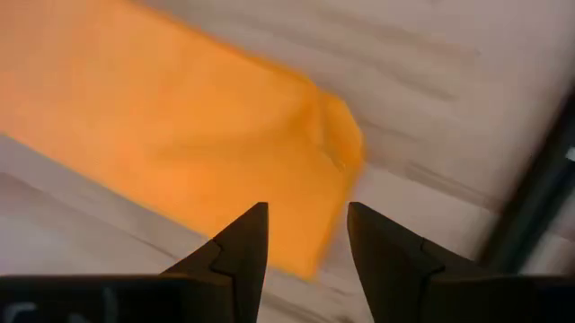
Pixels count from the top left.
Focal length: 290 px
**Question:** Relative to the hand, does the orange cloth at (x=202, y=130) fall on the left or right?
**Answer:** Easy: left.

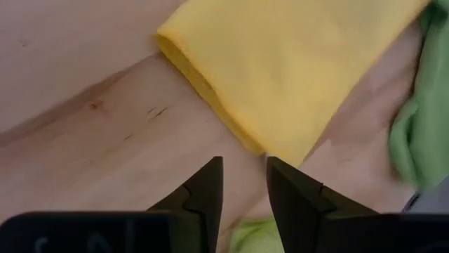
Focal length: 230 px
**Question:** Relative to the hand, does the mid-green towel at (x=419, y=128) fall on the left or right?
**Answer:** Easy: right.

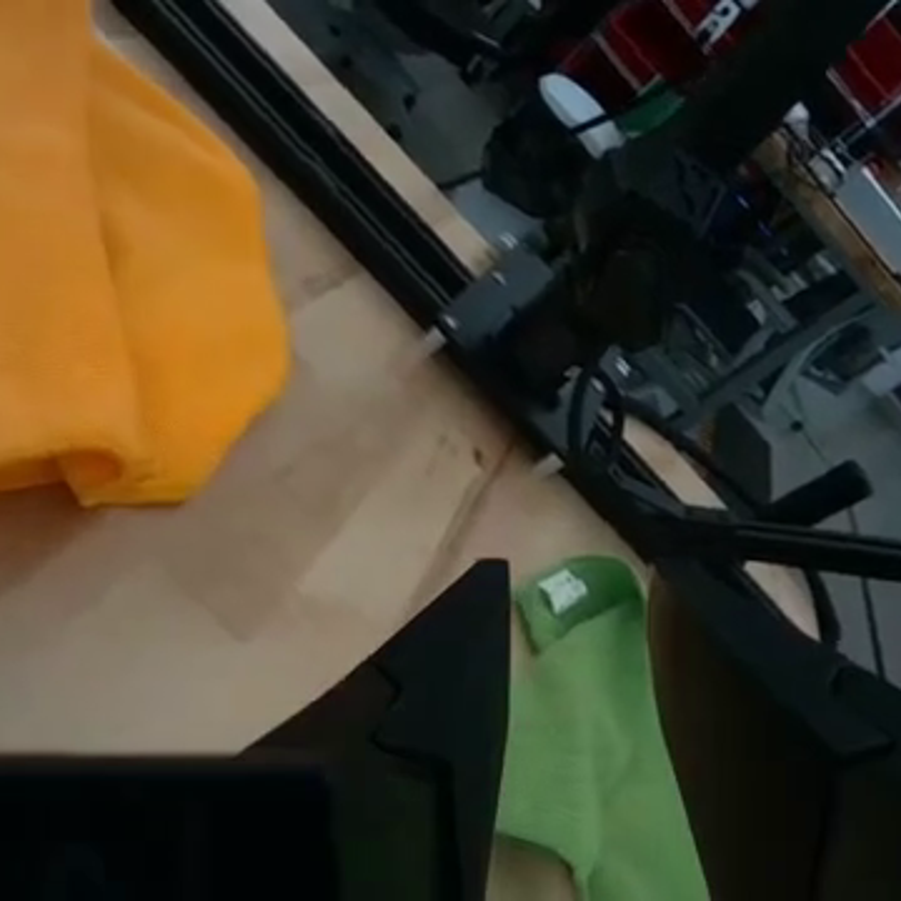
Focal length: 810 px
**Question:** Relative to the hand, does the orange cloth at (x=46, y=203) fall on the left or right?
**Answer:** Easy: left.

